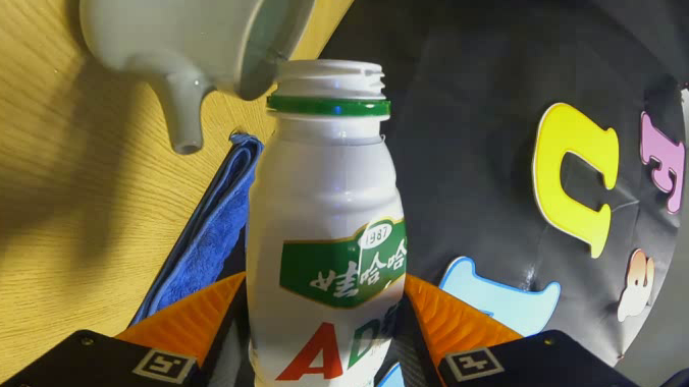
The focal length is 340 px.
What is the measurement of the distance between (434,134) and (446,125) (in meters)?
0.031

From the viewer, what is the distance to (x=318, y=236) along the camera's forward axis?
87 millimetres

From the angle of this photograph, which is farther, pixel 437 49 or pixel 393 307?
pixel 437 49

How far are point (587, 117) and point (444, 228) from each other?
0.441 metres

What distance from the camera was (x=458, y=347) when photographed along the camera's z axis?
0.088 meters

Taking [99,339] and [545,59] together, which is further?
[545,59]

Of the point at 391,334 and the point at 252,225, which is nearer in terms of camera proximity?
the point at 252,225

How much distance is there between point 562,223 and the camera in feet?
1.635

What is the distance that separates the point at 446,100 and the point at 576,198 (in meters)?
0.337

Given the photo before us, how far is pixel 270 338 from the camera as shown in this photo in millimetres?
106

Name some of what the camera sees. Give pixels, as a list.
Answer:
- water bottle (325, 242)

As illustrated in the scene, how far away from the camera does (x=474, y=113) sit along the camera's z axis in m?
0.511

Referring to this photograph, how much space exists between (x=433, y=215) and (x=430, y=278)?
0.353 ft

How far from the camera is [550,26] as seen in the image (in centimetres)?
48.6

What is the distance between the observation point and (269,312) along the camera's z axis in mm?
101

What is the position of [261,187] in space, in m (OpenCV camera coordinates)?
(-0.024, -0.001, 0.094)

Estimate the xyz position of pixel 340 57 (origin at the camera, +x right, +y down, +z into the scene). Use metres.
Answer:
(-0.003, -0.266, 0.517)

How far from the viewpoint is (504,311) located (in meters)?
0.464
